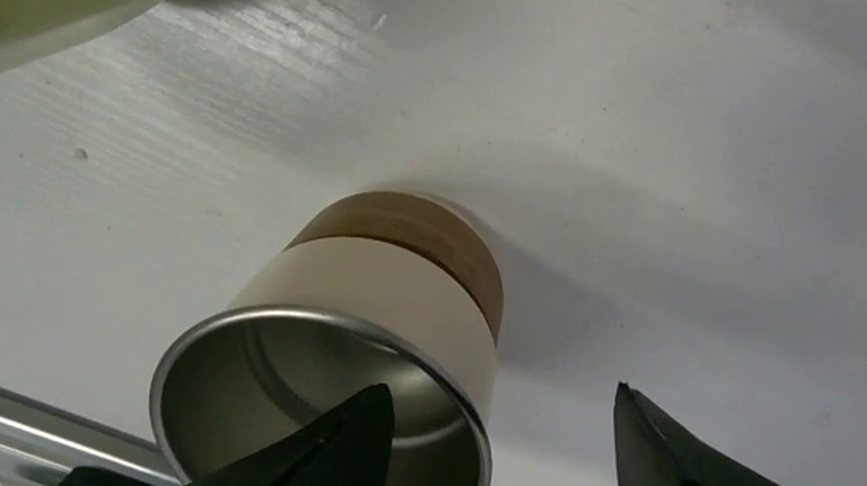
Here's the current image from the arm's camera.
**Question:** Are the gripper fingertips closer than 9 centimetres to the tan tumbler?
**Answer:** yep

